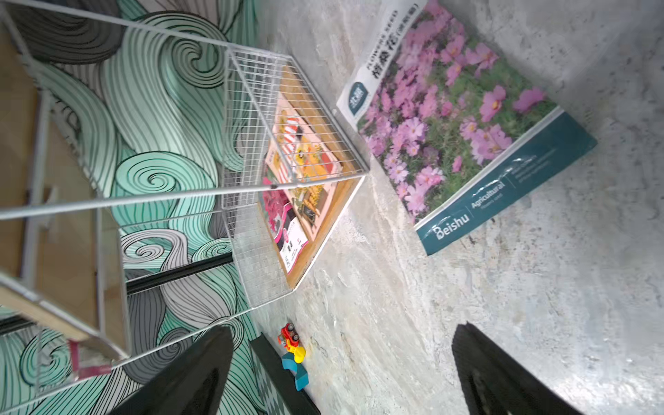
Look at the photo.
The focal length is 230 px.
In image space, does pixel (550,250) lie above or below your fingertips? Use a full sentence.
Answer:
In the picture, pixel (550,250) is above the fingertips.
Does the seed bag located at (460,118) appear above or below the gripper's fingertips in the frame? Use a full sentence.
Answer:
In the frame, the seed bag located at (460,118) is above the gripper's fingertips.
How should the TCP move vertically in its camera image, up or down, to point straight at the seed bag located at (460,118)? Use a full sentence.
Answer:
In the gripper's camera frame, the direction toward the seed bag is up.
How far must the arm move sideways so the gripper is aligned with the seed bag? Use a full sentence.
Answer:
The off-center distance of the seed bag from the gripper centerline is 0.079 meters to the right.
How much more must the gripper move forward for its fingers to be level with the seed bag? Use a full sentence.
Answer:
In the gripper's forward direction, the gap from the tips to the seed bag measures 0.098 meters.
